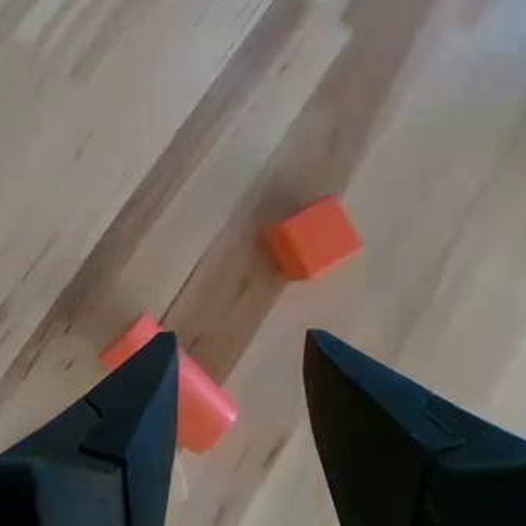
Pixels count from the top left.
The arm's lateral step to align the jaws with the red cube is 44 millimeters to the right.
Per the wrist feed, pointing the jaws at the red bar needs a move down.
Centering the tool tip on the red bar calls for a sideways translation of 11 millimeters to the left.
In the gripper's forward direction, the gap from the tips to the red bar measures 95 millimeters.
